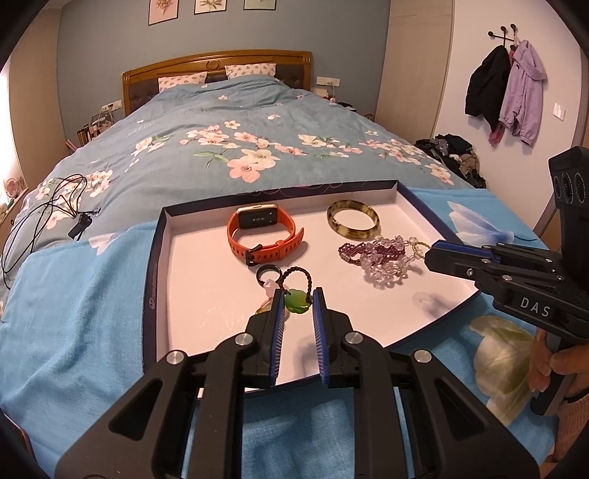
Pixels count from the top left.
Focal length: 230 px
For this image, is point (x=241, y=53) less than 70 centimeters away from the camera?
No.
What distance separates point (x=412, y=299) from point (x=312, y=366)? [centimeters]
About 10.9 centimeters.
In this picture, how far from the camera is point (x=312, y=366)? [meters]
About 0.138 meters.
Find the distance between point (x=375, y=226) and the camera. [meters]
About 0.238 meters.
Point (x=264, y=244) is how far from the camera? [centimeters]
About 22.0 centimeters.
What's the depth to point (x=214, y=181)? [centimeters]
About 40.8 centimeters.
